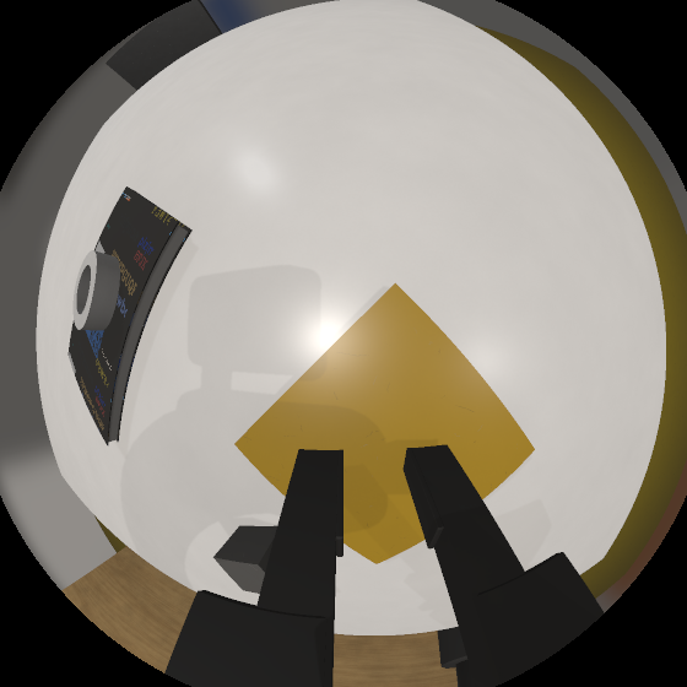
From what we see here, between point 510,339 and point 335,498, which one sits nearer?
point 335,498

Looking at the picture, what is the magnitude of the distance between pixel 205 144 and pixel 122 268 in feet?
0.33

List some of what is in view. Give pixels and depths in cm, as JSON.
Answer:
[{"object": "tile", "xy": [384, 414], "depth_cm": 7.6}, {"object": "cube", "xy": [247, 556], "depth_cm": 6.7}, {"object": "book", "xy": [140, 285], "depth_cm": 8.9}]

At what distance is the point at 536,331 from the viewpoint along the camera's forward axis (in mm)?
74

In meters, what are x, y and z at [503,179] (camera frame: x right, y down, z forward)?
(0.077, -0.079, 0.074)

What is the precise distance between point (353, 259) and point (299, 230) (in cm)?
2.7

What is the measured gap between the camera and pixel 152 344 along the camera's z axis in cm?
10.1

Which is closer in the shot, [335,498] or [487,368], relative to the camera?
[335,498]

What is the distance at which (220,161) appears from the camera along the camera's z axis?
0.10 meters

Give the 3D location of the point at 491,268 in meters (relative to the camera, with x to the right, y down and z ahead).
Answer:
(0.059, -0.030, 0.077)

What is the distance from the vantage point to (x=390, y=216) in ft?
0.27

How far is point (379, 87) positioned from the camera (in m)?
0.08

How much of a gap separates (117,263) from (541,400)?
242mm

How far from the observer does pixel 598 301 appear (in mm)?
66

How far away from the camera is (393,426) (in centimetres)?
7.6

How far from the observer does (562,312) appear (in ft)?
0.23

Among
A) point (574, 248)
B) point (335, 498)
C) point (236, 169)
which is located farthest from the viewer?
point (236, 169)

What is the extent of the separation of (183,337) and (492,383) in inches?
5.50
